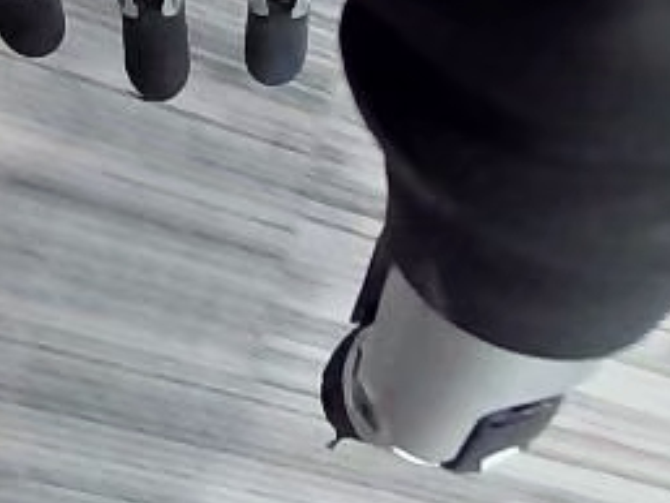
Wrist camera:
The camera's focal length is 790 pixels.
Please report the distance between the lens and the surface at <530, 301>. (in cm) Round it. 9 centimeters
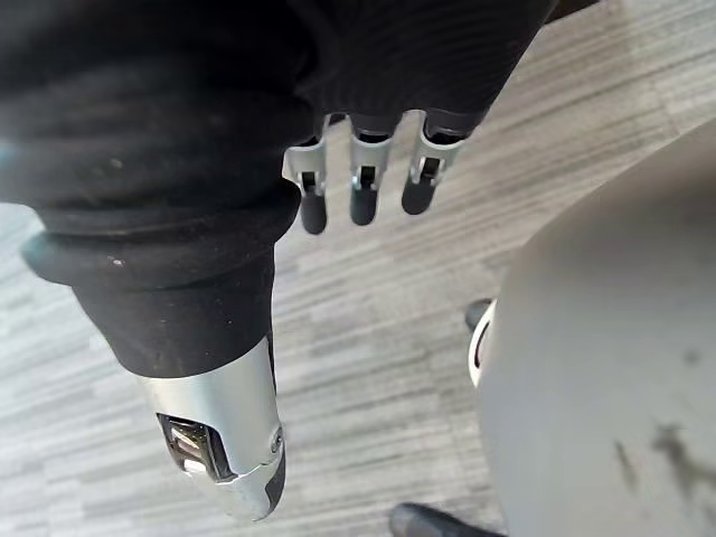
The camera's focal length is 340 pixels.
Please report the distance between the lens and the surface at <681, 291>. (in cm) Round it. 11 centimeters
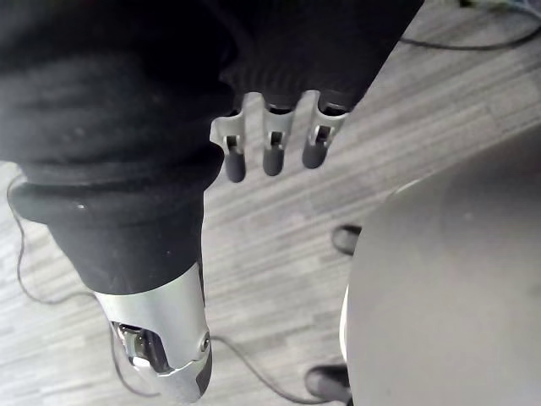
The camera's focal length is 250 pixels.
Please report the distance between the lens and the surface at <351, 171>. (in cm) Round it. 57 centimeters
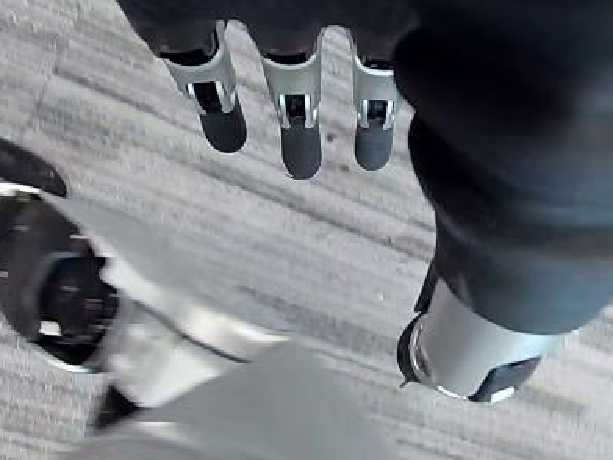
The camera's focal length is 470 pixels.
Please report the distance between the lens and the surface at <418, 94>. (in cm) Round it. 7 centimeters
